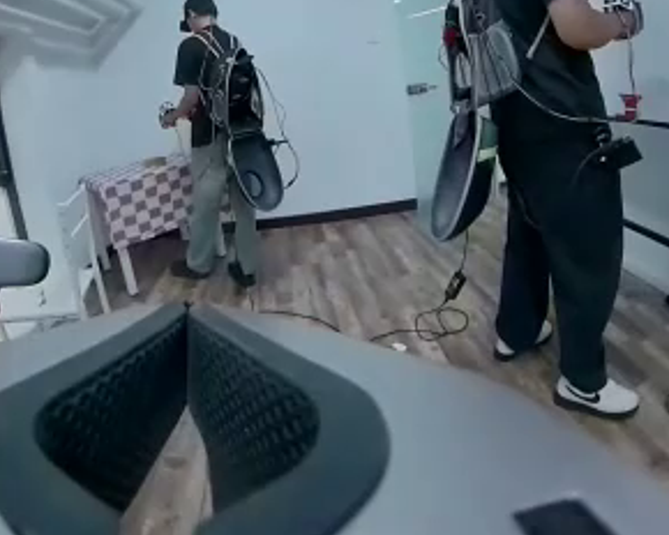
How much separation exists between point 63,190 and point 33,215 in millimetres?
267

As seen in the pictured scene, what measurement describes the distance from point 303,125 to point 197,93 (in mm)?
1163

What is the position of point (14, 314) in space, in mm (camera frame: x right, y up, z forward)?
(-1175, -292, 1030)

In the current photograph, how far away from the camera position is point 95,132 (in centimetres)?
216.4

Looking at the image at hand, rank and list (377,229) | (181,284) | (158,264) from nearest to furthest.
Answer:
1. (181,284)
2. (158,264)
3. (377,229)

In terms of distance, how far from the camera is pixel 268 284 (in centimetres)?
215.5

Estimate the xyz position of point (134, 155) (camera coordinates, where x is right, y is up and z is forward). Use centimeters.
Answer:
(-159.2, 85.0, 241.7)

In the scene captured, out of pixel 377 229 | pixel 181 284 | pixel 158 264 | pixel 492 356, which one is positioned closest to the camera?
pixel 492 356

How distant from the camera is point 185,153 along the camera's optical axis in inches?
93.25

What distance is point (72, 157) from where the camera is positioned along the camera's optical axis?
6.099ft

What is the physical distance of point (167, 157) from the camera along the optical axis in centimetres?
214.7

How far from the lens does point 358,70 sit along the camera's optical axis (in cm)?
245.6

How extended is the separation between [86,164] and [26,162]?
58.4 centimetres

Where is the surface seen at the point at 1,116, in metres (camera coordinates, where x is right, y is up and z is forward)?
(-1.943, 0.775, 1.293)

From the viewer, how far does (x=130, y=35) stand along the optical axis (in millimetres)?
1968

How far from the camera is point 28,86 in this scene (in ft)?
4.230

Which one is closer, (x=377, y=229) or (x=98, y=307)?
(x=98, y=307)

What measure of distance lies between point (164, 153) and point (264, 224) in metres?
1.024

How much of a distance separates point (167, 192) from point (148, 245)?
3.068 ft

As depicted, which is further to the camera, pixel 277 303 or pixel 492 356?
pixel 277 303

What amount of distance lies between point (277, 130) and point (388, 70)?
985mm

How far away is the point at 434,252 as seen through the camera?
237.1 cm

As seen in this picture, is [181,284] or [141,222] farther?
[181,284]
